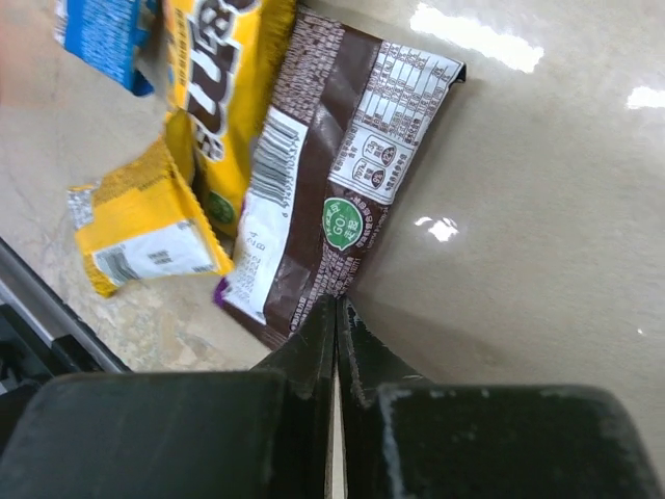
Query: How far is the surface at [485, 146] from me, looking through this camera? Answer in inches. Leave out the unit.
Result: 4.7
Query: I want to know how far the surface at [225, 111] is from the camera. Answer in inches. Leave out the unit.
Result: 5.4
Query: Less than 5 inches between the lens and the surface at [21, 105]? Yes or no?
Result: no
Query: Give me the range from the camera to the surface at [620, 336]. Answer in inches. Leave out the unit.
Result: 4.4
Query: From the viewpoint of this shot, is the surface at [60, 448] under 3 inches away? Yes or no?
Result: yes
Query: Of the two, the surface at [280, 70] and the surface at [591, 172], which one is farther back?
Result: surface at [280, 70]
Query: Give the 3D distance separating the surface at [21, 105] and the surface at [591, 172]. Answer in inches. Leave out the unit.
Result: 12.2
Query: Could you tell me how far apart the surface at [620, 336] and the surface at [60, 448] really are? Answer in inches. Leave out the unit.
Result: 5.0
